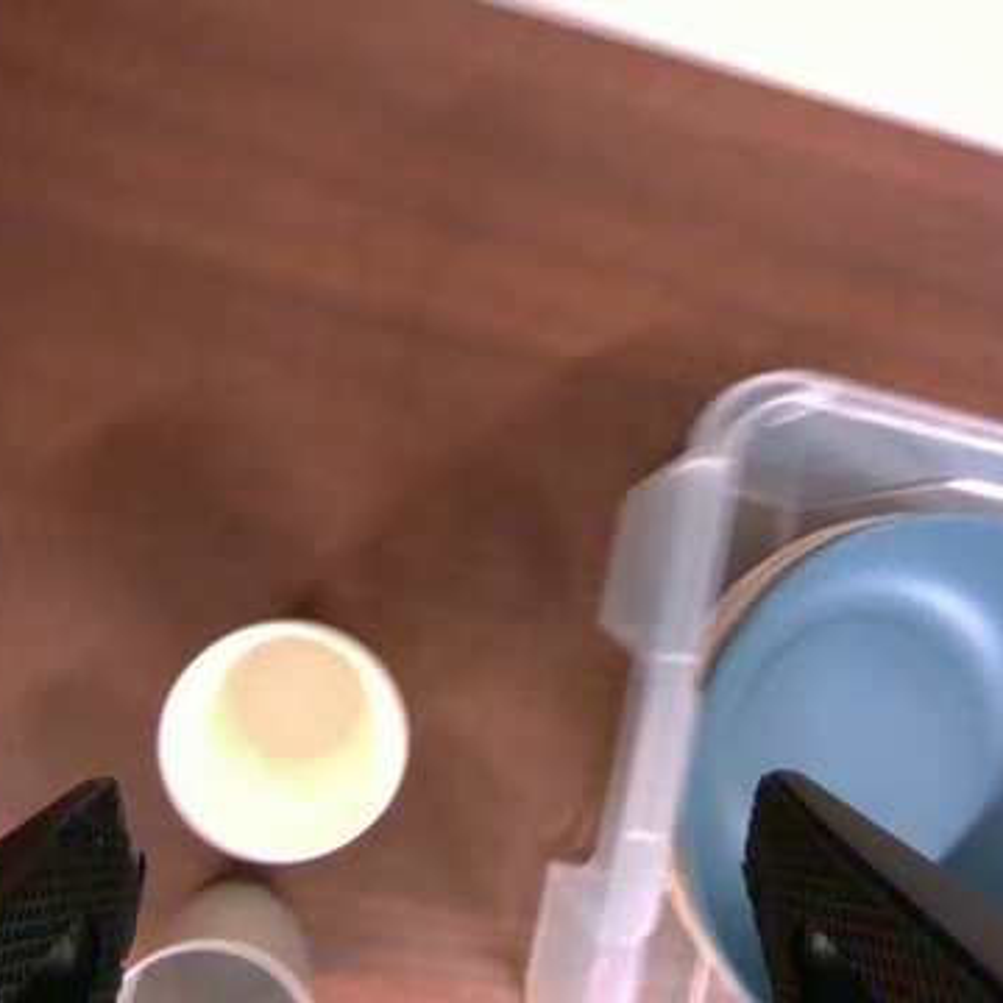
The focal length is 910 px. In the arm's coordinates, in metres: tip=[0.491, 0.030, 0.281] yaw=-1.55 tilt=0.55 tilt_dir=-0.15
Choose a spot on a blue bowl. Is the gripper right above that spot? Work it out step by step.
Blue bowl: at (934, 678)
Where the gripper would land: (375, 642)
Gap right in the image ~ 0.233 m
Gap up in the image ~ -0.012 m
Image right, in the arm's axes = (cos(yaw), sin(yaw)) = (cos(-1.55), sin(-1.55)) = (0.021, -1.000)
Image up, in the arm's axes = (-sin(yaw), cos(yaw)) = (1.000, 0.021)
Move = gap right * image right + gap up * image up = 0.233 * (0.021, -1.000) + (-0.012) * (1.000, 0.021) = (-0.007, -0.233) m
Target = tip + move = (0.491, 0.030) + (-0.007, -0.233) = (0.484, -0.203) m
Distance to move = sqrt((-0.007)**2 + (-0.233)**2) = 0.233 m
Lined up (within 0.02 m)? 0.233 >= 0.02, so no
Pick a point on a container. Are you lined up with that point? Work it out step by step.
Container: at (817, 455)
Where the gripper would land: (375, 642)
Gap right in the image ~ 0.151 m
Gap up in the image ~ 0.071 m
Image right, in the arm's axes = (cos(yaw), sin(yaw)) = (cos(-1.55), sin(-1.55)) = (0.021, -1.000)
Image up, in the arm's axes = (-sin(yaw), cos(yaw)) = (1.000, 0.021)
Move = gap right * image right + gap up * image up = 0.151 * (0.021, -1.000) + 0.071 * (1.000, 0.021) = (0.074, -0.150) m
Target = tip + move = (0.491, 0.030) + (0.074, -0.150) = (0.565, -0.120) m
Distance to move = sqrt(0.074**2 + (-0.150)**2) = 0.167 m
Lined up (within 0.02 m)? 0.167 >= 0.02, so no
